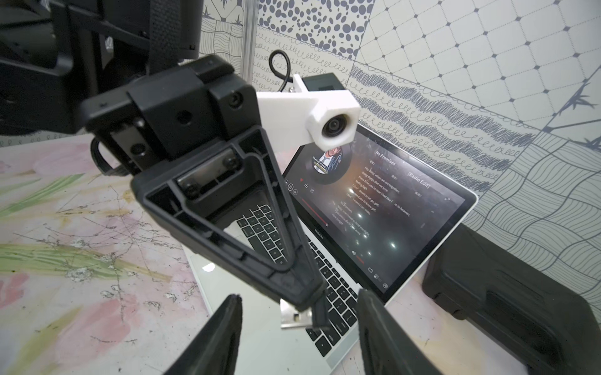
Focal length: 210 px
(1) Which way must you shift to be aligned with the laptop: left or right? Reply in plain English.
Solution: The laptop is positioned to the gripper's right.
(2) what's the forward distance to the laptop from the fingertips along the tool axis
Reply in plain English.
Solution: Ignoring sideways offset, the laptop is ahead of the fingertips along the gripper's axis by 232 millimetres.
